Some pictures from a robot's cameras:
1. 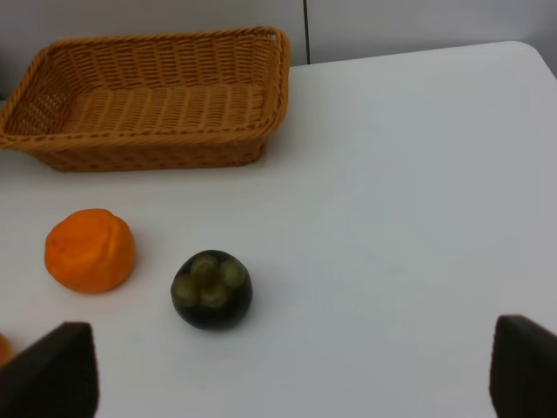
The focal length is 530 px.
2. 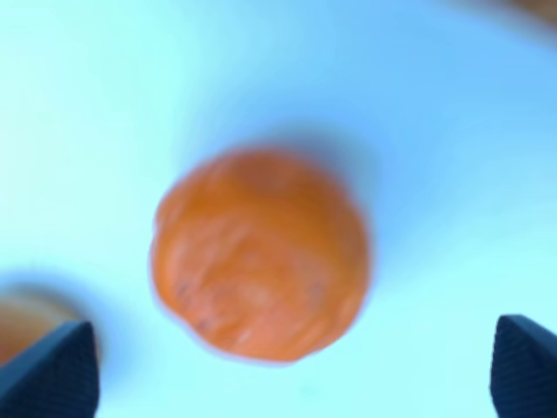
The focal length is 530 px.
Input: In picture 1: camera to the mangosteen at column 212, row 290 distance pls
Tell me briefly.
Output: The mangosteen at column 212, row 290 sits about 0.385 m away.
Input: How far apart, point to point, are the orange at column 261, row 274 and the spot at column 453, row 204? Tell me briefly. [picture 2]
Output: About 0.086 m, straight-line.
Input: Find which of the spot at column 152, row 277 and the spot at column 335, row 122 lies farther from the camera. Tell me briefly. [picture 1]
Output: The spot at column 335, row 122, by depth.
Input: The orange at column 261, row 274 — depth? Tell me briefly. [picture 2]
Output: Its depth is about 0.179 m.
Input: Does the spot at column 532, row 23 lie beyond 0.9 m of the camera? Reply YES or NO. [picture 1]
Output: NO
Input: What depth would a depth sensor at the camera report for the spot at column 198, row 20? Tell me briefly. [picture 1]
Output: About 0.645 m from the camera.
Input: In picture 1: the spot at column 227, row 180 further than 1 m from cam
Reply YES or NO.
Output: NO
